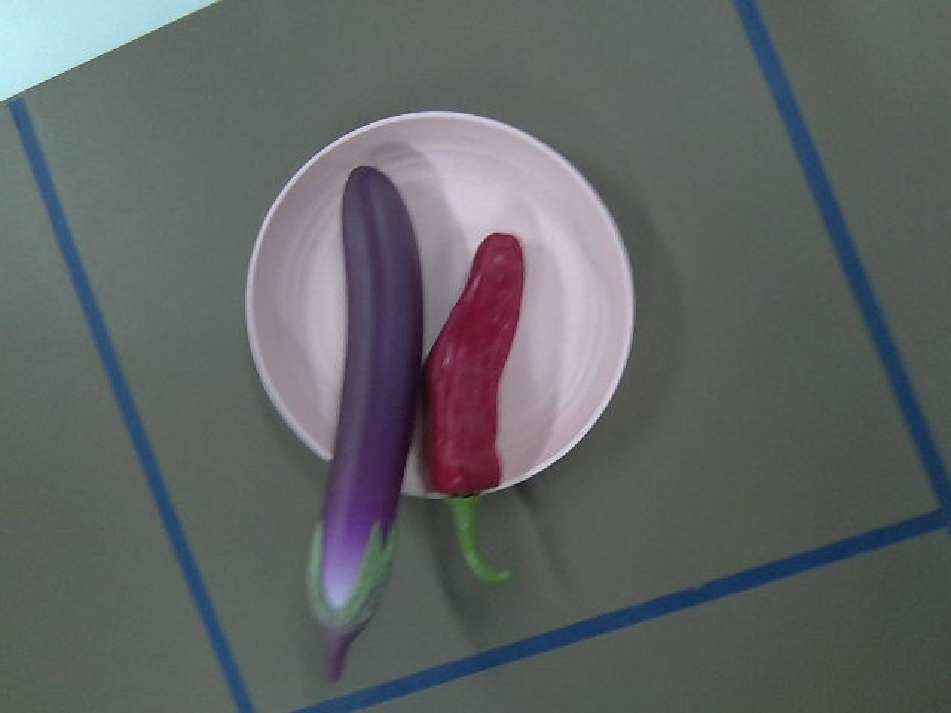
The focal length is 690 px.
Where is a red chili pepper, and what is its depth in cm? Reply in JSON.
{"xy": [470, 349], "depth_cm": 34.4}
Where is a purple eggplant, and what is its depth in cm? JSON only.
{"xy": [354, 538], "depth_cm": 31.8}
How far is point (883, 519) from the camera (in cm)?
35.7
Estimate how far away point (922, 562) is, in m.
0.355
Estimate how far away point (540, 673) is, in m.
0.382
